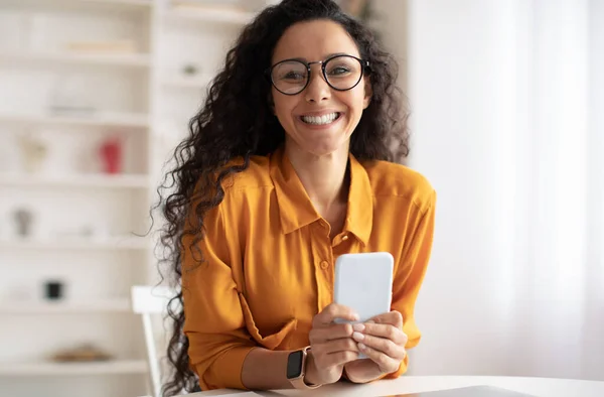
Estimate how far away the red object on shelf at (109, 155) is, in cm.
426.2
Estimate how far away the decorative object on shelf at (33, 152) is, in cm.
417.6
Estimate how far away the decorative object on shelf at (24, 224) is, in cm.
416.4
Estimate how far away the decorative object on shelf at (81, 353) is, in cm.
416.0
